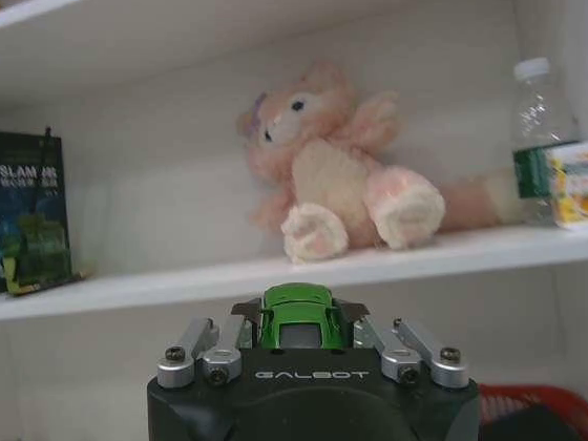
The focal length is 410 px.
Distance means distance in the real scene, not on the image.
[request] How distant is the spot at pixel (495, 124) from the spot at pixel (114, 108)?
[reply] Approx. 604 mm
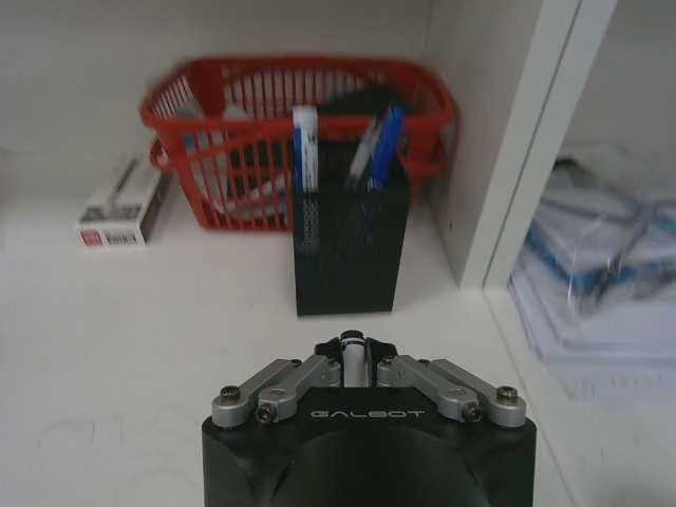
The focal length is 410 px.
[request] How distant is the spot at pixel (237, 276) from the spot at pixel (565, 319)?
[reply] Approx. 250 mm
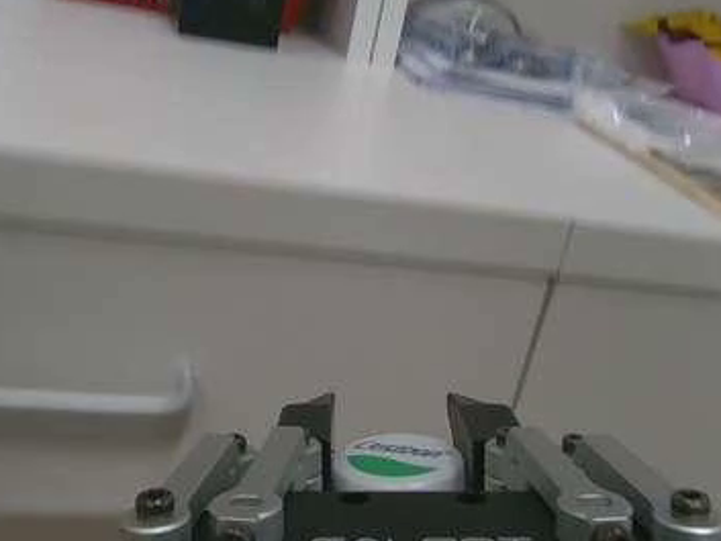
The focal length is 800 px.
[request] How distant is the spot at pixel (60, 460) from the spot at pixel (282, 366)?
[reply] Approx. 100 mm
